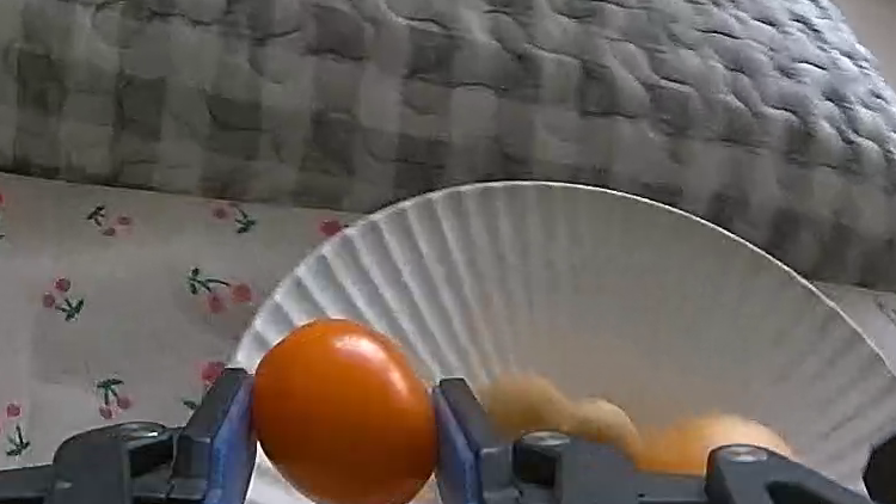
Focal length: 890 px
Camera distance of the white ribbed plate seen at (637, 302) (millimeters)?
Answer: 254 millimeters.
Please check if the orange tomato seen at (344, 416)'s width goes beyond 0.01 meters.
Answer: yes
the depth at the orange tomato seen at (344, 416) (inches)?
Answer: Approximately 5.4 inches.
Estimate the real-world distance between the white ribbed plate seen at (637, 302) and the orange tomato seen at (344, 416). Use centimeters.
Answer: They're about 14.6 centimeters apart.
